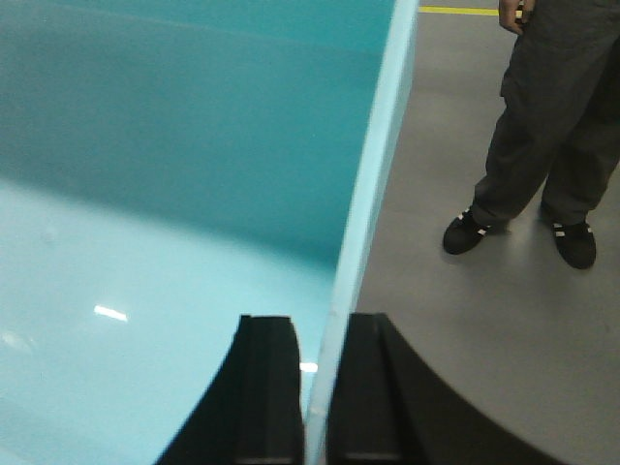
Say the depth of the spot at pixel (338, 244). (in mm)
Around 224 mm.
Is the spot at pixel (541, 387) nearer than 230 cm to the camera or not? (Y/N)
Y
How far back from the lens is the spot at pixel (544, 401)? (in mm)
Around 1100 mm.
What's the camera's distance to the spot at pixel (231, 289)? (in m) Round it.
I'd estimate 0.22 m.
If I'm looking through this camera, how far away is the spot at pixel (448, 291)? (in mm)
Estimated at 1290 mm.
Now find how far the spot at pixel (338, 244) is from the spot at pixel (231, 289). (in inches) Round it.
They're about 2 in apart.
